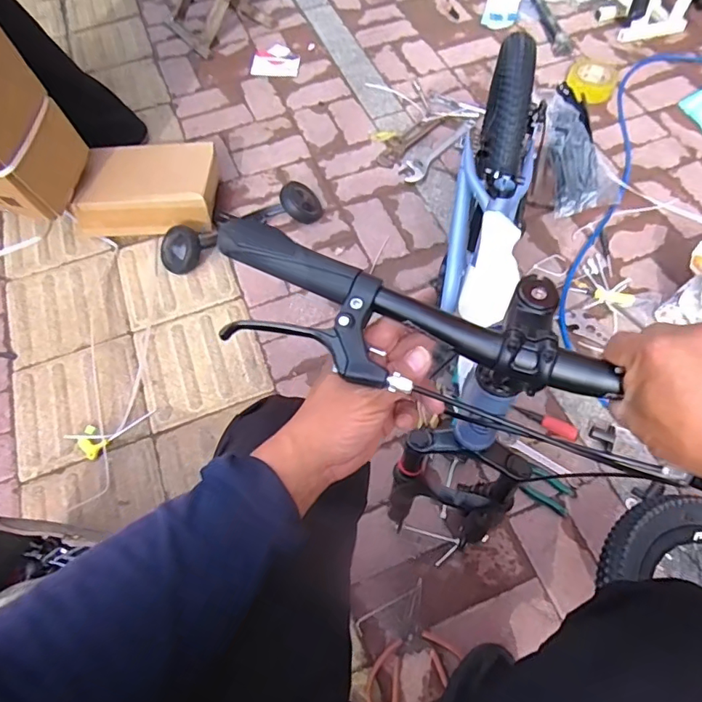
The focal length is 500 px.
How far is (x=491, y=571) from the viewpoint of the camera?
832mm

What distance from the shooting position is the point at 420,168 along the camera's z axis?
1323 mm

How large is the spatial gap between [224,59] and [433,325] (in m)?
1.61

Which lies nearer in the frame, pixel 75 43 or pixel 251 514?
pixel 251 514

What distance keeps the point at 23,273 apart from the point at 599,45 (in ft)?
5.86

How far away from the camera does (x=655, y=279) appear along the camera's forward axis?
1121mm

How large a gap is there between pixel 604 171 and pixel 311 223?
740 millimetres

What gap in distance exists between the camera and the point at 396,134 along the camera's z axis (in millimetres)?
1392

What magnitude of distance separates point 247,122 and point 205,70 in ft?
1.01

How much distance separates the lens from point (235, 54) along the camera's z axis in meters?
1.63

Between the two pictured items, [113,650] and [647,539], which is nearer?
[113,650]

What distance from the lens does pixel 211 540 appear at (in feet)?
1.13

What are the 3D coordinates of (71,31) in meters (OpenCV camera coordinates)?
(-1.038, -1.186, 1.860)

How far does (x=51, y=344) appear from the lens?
1.09 metres

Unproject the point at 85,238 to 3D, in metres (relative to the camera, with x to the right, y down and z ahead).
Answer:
(-0.680, -0.288, 1.282)

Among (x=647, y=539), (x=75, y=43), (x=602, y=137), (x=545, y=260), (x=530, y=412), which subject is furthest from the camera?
(x=75, y=43)

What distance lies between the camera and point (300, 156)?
1.38m

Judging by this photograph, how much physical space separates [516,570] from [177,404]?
0.70 m

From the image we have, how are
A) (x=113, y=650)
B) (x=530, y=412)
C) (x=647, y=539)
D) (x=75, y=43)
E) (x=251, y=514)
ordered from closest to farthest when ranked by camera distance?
(x=113, y=650), (x=251, y=514), (x=647, y=539), (x=530, y=412), (x=75, y=43)

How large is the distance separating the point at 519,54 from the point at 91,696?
1006 millimetres

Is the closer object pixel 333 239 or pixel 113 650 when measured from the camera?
pixel 113 650

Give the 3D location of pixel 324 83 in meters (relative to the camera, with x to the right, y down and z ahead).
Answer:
(-0.082, -0.824, 1.541)

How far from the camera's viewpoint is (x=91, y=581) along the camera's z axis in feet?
1.00
